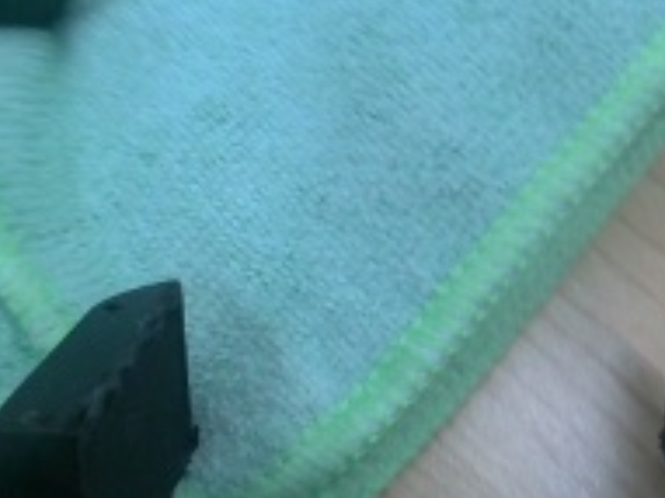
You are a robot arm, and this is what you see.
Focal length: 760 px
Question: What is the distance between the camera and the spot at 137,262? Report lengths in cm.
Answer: 10.1 cm

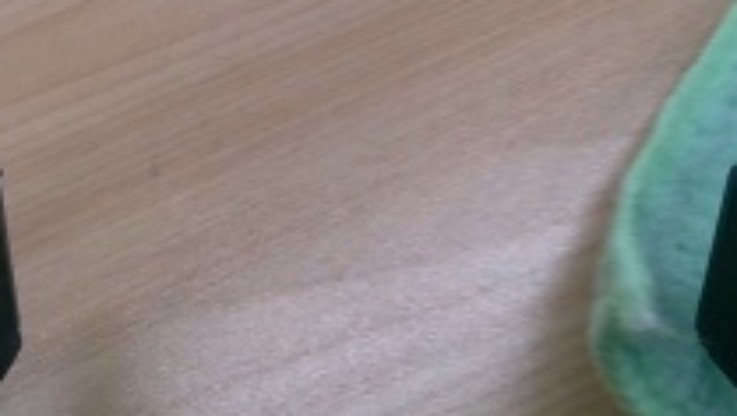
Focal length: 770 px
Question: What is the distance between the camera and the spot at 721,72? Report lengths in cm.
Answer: 13.7 cm

